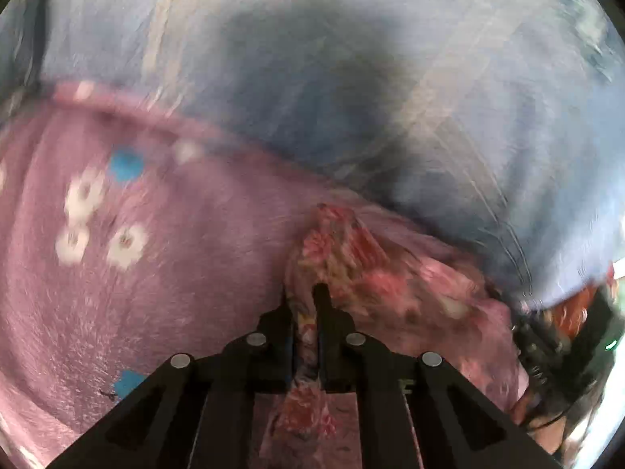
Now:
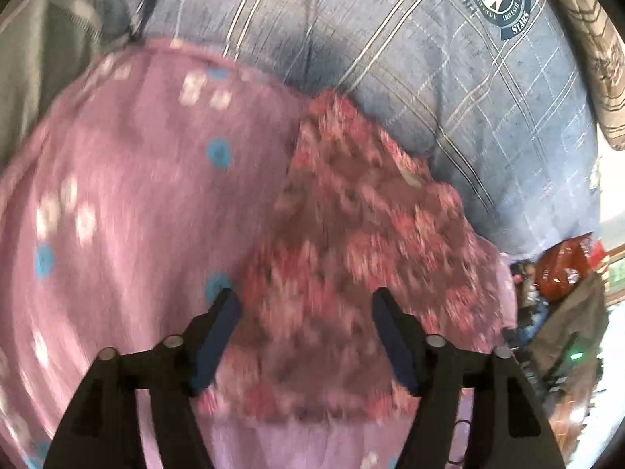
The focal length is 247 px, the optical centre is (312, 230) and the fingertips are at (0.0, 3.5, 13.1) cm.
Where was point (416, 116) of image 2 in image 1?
[477, 203]
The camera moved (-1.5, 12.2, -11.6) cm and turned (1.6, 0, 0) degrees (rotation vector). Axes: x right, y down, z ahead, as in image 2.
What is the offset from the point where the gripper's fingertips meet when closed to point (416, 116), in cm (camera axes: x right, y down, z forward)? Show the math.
In image 1: (477, 203)
Lens distortion: too large to triangulate
Estimated depth ≈ 25.3 cm
Right of the camera ≈ 12.4 cm
Down from the camera ≈ -13.6 cm
Offset = (right, down, depth) − fingertips = (12.4, -13.6, 25.3) − (0.0, 3.5, 13.1) = (12.4, -17.1, 12.2) cm
Would the fingertips close on that exact spot? no
